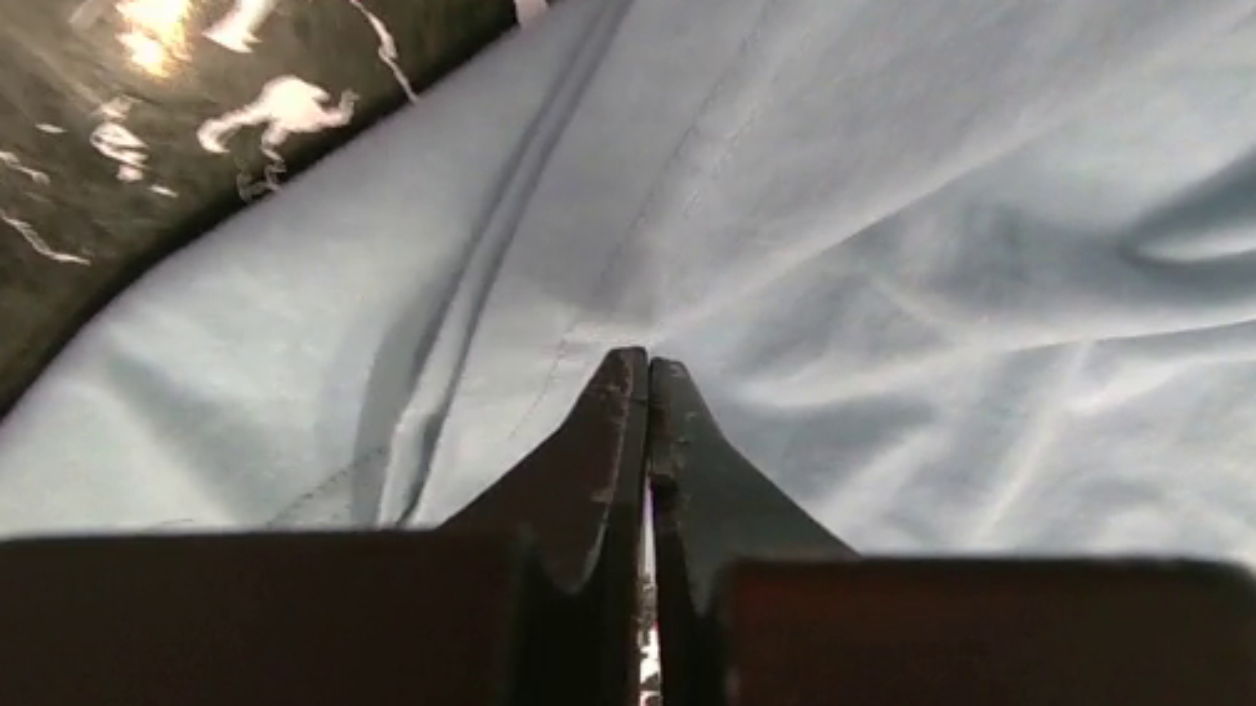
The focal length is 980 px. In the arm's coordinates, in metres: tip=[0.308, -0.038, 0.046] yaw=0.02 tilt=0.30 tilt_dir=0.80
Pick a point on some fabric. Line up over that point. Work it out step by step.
Fabric: at (1000, 123)
Going straight down, the gripper lands at: (618, 259)
Offset right in the image: about 0.057 m
Offset up in the image: about 0.033 m
Image right, in the arm's axes = (cos(yaw), sin(yaw)) = (cos(0.02), sin(0.02)) = (1.000, 0.020)
Image up, in the arm's axes = (-sin(yaw), cos(yaw)) = (-0.020, 1.000)
Move = offset right * image right + offset up * image up = 0.057 * (1.000, 0.020) + 0.033 * (-0.020, 1.000) = (0.056, 0.034) m
Target = tip + move = (0.308, -0.038) + (0.056, 0.034) = (0.364, -0.004) m
Length of the move = sqrt(0.056^2 + 0.034^2) = 0.066 m
Lined up before the move (within 0.02 m)? 0.066 >= 0.02, so no
